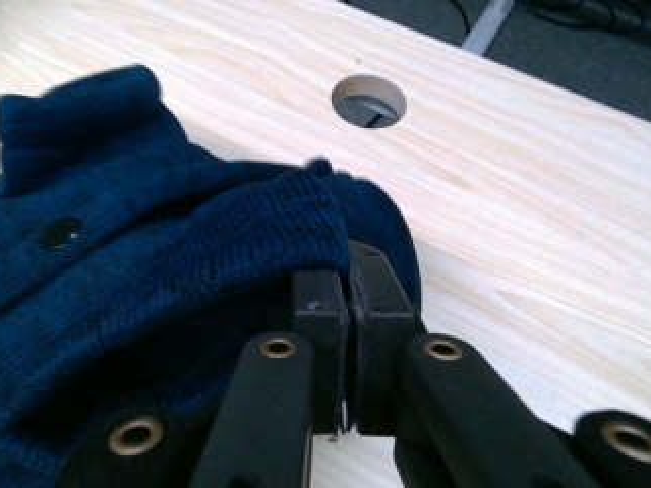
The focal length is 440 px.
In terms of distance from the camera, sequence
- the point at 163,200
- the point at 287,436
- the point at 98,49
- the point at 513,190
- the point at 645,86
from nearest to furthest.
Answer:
the point at 287,436 → the point at 163,200 → the point at 513,190 → the point at 98,49 → the point at 645,86

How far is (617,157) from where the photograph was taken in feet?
0.947

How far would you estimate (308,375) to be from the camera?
6.4 cm

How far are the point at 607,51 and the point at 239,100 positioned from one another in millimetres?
1591

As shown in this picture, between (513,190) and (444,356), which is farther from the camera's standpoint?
(513,190)

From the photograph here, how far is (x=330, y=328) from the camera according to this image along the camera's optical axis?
0.251 feet

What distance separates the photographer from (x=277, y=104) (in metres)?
0.284

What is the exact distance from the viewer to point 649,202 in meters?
0.273

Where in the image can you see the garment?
(112, 295)

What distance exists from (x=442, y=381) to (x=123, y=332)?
6.2 centimetres

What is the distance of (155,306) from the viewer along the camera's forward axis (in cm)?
8.9

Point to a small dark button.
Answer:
(57, 234)

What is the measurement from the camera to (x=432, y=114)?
29.3 centimetres

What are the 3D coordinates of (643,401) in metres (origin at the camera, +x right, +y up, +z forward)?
(0.146, -0.073, 0.214)

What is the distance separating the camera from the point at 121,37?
30.3 centimetres

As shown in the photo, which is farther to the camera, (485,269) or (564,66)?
(564,66)

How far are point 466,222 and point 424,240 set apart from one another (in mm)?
29

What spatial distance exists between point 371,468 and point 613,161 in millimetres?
236

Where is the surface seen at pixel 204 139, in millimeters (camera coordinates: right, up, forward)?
(-74, 64, 264)
